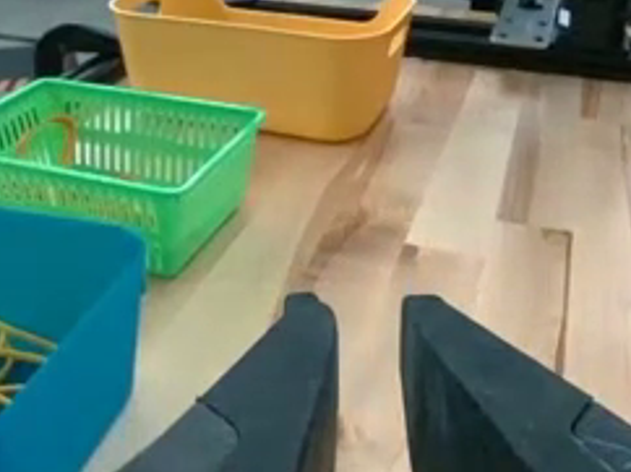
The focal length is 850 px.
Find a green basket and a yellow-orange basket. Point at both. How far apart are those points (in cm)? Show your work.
Green basket: at (126, 157), depth ≈ 51.0 cm
Yellow-orange basket: at (295, 66), depth ≈ 54.7 cm
Offset across the image ≈ 11.9 cm
Depth offset = 54.7 − 51.0 = 3.7 cm
Straight-line distance = √(offset across the image² + depth offset²) = √(11.9² + 3.7²) = 12.5 cm
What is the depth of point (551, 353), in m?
0.375
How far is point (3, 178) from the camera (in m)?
0.415
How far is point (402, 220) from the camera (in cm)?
48.3
